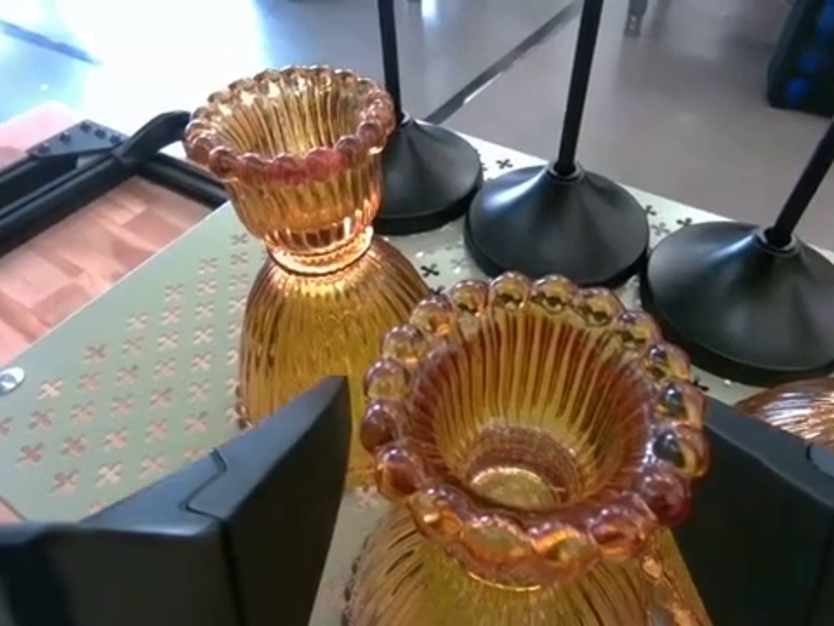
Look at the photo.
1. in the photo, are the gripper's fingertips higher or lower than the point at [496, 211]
The gripper's fingertips are lower in the photo.
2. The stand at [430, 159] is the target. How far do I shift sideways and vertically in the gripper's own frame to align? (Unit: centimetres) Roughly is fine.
The gripper should go 2 cm to the left and 3 cm up.
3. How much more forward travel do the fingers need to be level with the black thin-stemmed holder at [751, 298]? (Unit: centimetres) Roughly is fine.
About 7 cm along the axis.
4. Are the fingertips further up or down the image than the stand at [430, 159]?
In the image, the fingertips appear further down.
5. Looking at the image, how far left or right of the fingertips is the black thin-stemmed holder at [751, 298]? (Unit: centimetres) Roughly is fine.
8 cm to the right, more or less.
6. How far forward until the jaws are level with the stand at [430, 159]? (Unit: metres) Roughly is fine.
0.14 m ahead.
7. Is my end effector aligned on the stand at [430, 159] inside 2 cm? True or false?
False.
